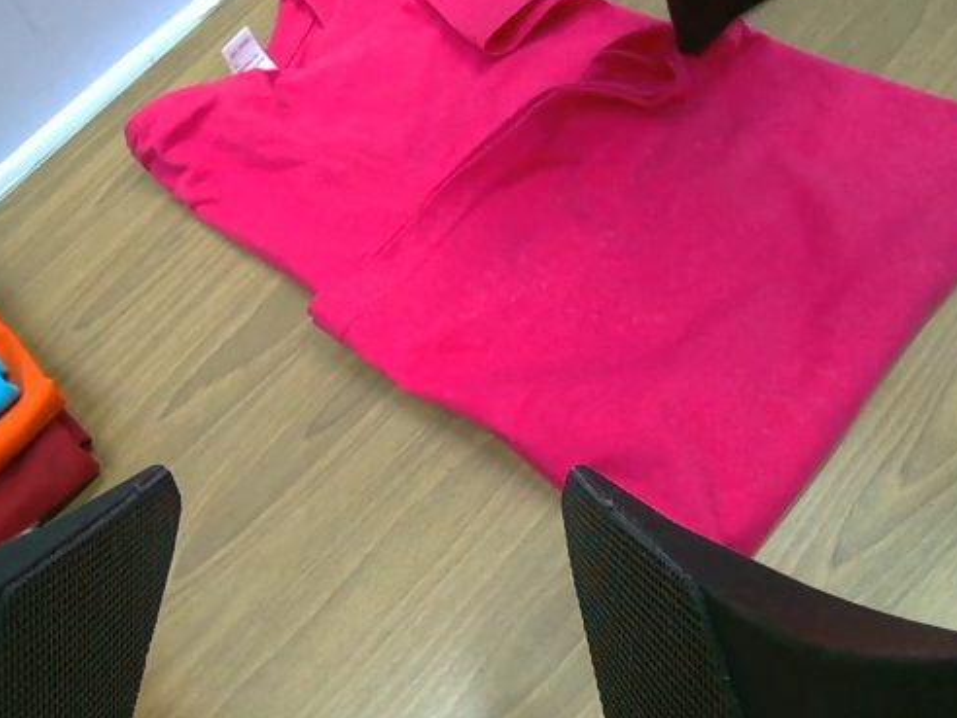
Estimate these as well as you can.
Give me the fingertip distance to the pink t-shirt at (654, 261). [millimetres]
259 mm
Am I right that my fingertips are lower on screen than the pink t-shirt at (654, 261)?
yes
